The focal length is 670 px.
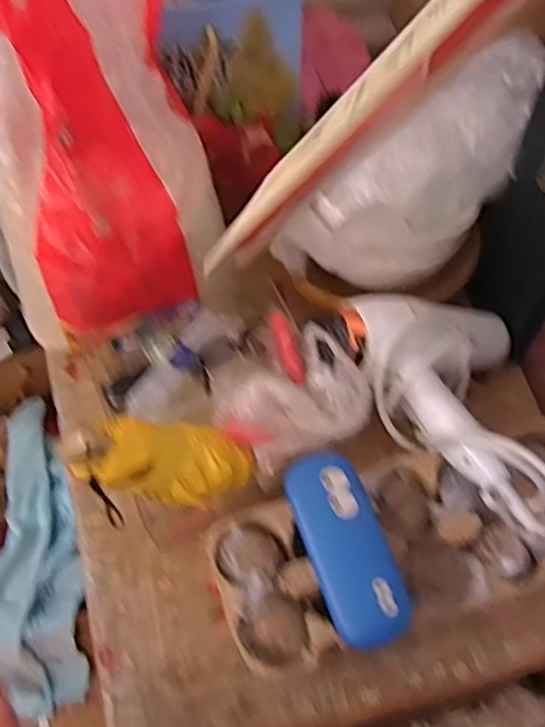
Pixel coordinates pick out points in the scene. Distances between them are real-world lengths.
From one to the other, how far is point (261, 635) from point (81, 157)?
1.342ft

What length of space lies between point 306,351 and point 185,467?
16.3 centimetres

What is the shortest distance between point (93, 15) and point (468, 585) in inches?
20.83

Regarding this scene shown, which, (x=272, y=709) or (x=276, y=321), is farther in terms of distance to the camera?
(x=276, y=321)

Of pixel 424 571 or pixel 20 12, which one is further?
pixel 424 571

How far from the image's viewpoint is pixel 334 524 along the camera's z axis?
1.763 ft

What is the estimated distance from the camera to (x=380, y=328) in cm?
61.1

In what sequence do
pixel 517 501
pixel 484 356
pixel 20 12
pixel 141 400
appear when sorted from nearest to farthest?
pixel 20 12
pixel 517 501
pixel 141 400
pixel 484 356

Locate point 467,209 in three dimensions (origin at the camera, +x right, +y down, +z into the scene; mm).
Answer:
(193, -151, 670)

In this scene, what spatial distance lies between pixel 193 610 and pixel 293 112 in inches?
20.61

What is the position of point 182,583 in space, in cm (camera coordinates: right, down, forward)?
(-8.2, 20.4, 61.4)

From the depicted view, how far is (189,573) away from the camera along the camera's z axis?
0.619 metres

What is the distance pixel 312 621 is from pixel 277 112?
0.520 metres

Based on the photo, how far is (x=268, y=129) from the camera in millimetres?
751

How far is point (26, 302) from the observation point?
722 millimetres

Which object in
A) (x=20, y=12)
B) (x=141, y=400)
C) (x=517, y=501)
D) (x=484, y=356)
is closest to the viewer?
(x=20, y=12)

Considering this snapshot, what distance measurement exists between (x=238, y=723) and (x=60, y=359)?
0.412 m

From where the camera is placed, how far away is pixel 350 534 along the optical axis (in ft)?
1.745

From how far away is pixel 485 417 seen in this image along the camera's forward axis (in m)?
0.703

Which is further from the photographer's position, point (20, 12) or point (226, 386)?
point (226, 386)

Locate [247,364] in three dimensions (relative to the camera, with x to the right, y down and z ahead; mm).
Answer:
(-24, 2, 658)

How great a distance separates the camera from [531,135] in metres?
0.618

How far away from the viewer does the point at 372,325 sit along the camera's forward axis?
60.8cm
